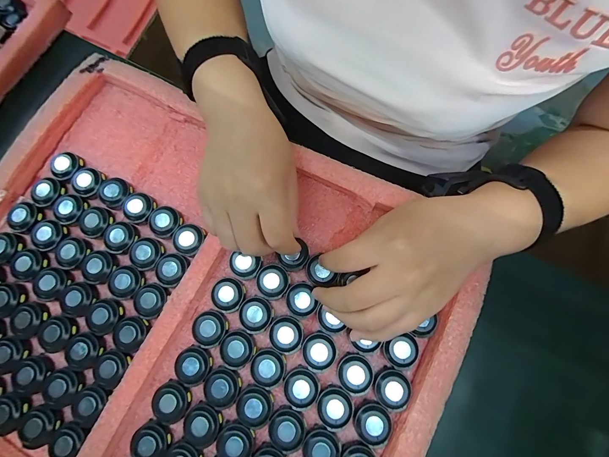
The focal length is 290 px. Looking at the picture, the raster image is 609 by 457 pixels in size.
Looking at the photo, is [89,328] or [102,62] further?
[102,62]

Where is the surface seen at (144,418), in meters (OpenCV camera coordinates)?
(-0.137, 0.162, 0.246)

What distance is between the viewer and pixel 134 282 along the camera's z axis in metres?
0.261

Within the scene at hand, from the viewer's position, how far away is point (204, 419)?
0.232 metres

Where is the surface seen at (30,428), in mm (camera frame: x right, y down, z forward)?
(-222, 162, 233)

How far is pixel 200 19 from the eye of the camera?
0.901 feet

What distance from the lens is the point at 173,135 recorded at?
30.5 cm

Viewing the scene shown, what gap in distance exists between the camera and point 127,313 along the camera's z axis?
26.5cm

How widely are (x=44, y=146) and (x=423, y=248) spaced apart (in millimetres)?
376

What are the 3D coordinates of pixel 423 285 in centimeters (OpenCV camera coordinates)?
(8.1, 3.9, 19.5)

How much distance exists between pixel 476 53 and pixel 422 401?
0.253m

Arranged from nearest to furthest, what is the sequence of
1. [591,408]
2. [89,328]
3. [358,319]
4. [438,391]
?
[358,319] → [438,391] → [89,328] → [591,408]

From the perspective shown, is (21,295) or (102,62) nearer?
(21,295)

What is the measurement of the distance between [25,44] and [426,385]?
0.547 m

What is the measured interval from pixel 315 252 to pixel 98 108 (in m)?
0.287

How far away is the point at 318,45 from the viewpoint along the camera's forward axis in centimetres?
21.7

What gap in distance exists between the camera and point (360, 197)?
27.0 centimetres

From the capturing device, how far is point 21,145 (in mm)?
291

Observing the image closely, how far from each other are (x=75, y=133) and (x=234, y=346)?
0.284 meters

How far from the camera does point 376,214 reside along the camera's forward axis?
27.6cm

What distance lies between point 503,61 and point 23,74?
0.498m

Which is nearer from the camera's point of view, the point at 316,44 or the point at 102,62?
the point at 316,44

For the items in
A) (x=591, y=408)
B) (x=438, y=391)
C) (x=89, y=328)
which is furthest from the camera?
(x=591, y=408)
